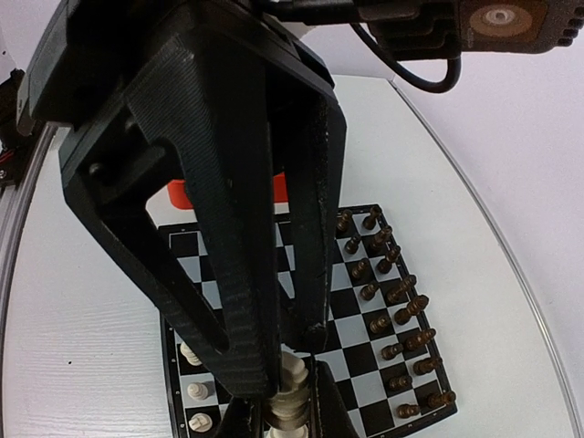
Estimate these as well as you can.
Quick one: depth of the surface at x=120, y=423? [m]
0.229 m.
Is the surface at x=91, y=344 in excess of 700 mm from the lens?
No.
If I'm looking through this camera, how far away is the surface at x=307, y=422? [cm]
8.7 cm.
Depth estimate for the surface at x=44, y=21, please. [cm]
39.2 cm.
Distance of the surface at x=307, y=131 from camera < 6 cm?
No.
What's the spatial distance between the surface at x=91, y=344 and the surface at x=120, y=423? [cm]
8.9 cm.
